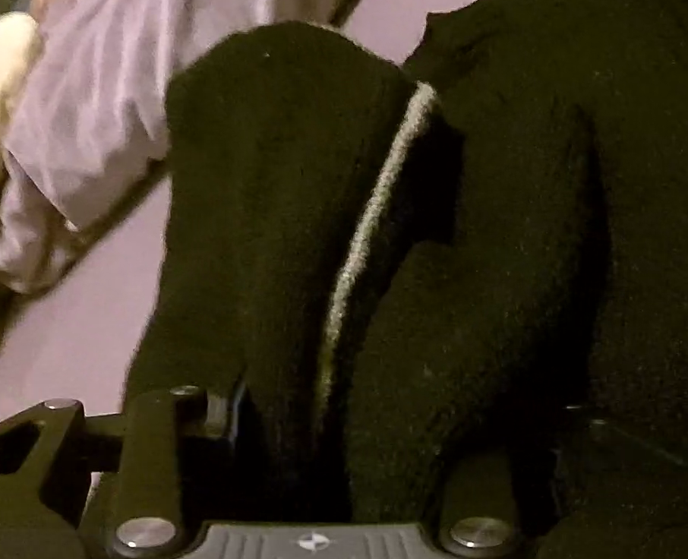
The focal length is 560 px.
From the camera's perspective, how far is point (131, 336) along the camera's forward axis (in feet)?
1.253

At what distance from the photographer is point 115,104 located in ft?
1.352

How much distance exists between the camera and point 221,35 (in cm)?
36.4

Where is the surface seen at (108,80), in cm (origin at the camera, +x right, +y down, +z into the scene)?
(-19.2, -16.1, 41.3)

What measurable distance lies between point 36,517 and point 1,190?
0.584 metres

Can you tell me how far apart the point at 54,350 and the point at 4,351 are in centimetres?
20.3

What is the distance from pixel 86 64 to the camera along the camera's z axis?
0.426m

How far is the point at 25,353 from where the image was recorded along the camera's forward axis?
21.94 inches

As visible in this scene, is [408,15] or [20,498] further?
[408,15]

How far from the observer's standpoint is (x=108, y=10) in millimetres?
420

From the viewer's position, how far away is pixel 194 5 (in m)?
0.360

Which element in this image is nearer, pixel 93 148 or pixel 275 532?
pixel 275 532

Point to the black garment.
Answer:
(686, 175)

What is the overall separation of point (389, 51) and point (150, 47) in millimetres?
199

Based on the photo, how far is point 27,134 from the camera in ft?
1.492

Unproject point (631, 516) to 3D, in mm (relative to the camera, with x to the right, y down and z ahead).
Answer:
(36, 30, 60)

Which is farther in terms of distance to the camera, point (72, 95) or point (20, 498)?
point (72, 95)

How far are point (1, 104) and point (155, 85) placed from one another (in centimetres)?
21.8
